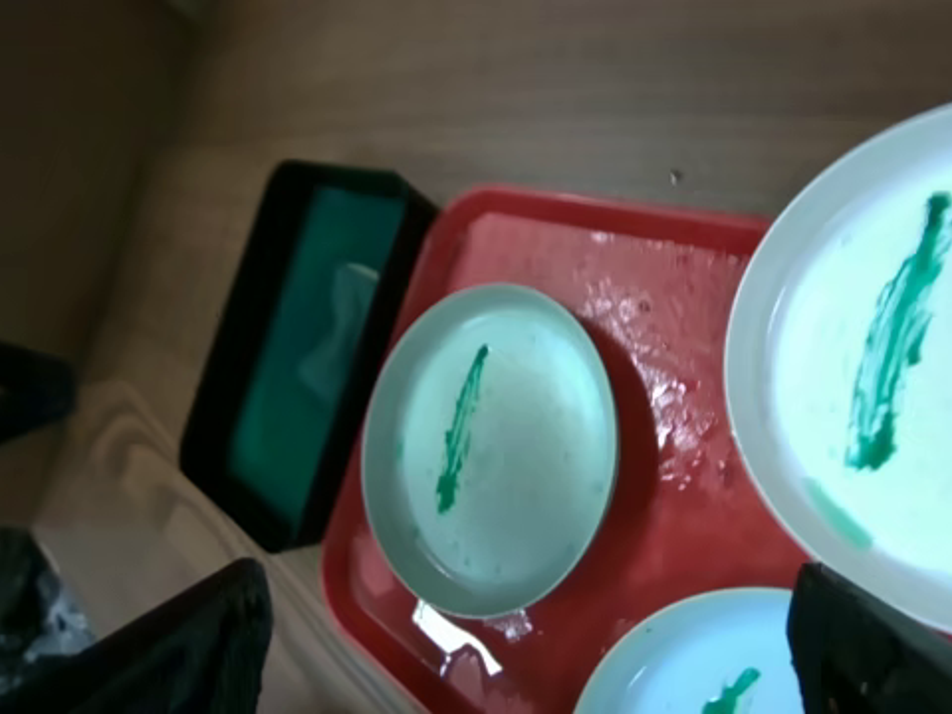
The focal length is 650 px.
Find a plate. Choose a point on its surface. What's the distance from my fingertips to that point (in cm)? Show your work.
Where the fingertips would meet: pixel (528, 590), depth ~ 9.5 cm
Plate: pixel (488, 457), depth ~ 37.1 cm
Forward = object depth - fingertip depth = 37.1 - 9.5 = 27.6 cm
Right of the fingertips ~ -2.3 cm
Down from the fingertips ~ 2.4 cm
Straight-line distance = sqrt(forward**2 + right**2 + down**2) = sqrt(27.6**2 + (-2.3)**2 + 2.4**2) = 27.8 cm
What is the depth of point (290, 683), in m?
0.437
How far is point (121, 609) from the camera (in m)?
0.591
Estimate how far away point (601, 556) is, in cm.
31.8
